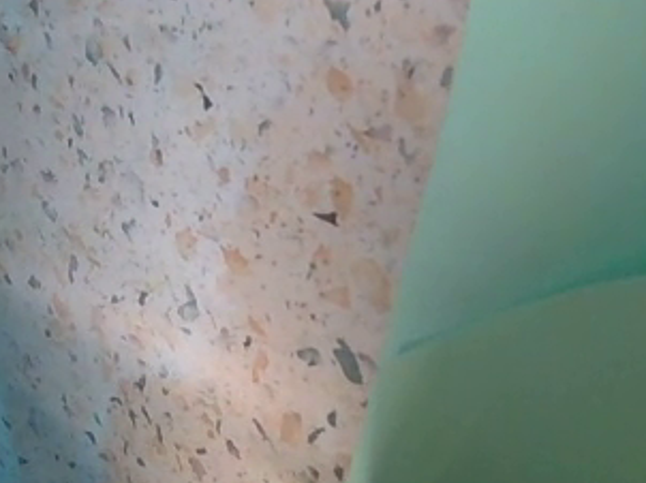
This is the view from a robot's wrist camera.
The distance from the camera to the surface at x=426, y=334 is 8.1 centimetres.
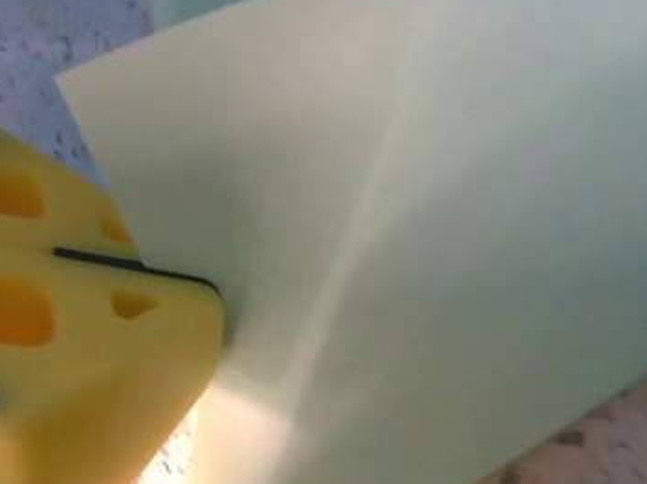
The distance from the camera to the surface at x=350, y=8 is 7.5 centimetres.
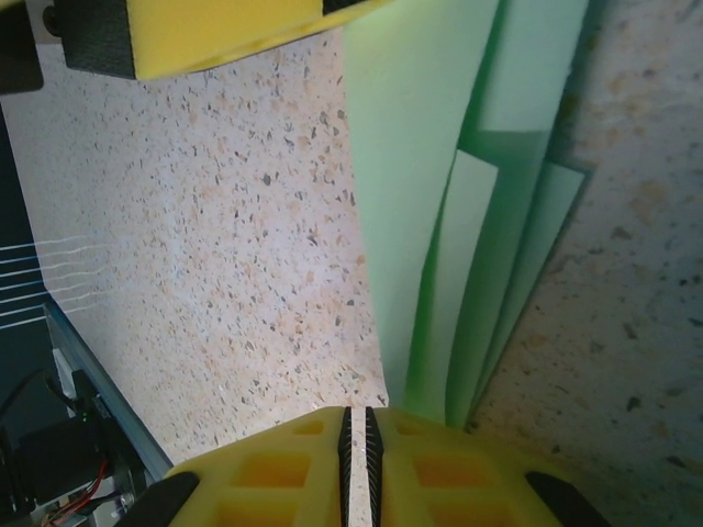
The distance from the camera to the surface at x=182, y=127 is 15.5 centimetres.
